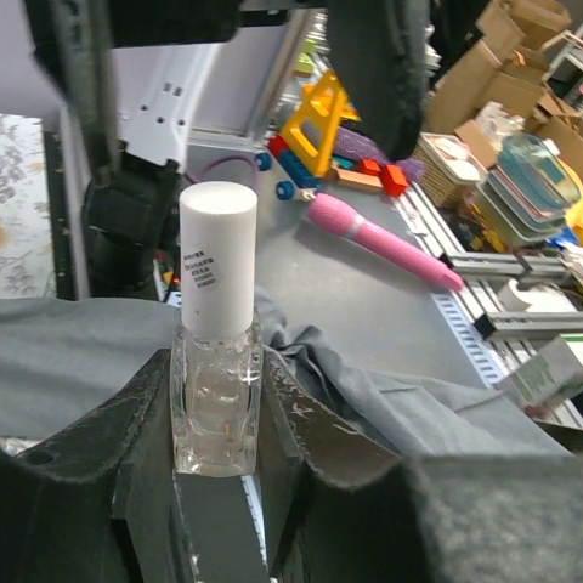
Question: Compared with the bottle near x=215, y=351, does the white cap near x=215, y=203 have more room between it and the photo's top edge? Answer in JSON.
Answer: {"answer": "no"}

Question: Suppose the photo is turned upside down. Does the bottle near x=215, y=351 end up nearer the top than the white cap near x=215, y=203? Answer in JSON.
Answer: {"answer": "yes"}

